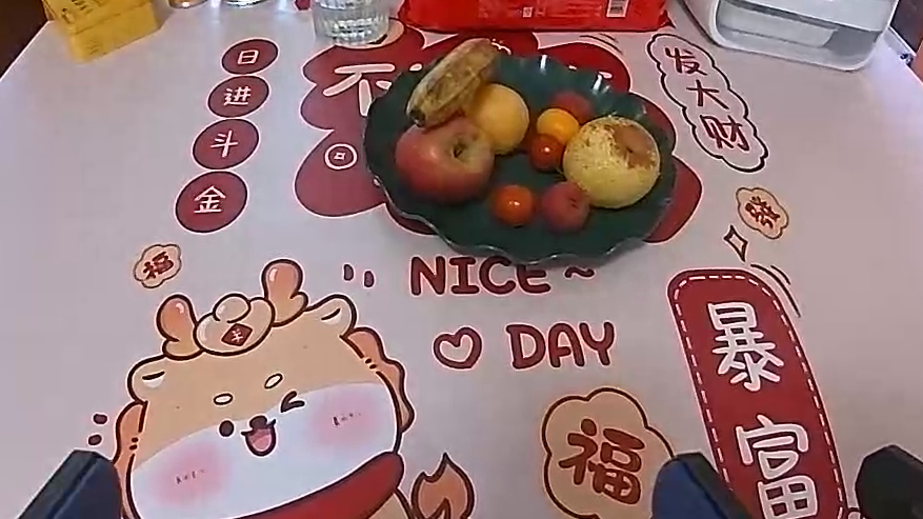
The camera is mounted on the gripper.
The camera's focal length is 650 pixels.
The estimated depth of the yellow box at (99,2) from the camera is 0.617m.
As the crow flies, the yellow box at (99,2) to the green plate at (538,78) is 0.470m.
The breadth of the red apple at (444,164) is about 0.066m.
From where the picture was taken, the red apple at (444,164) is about 0.421m away.
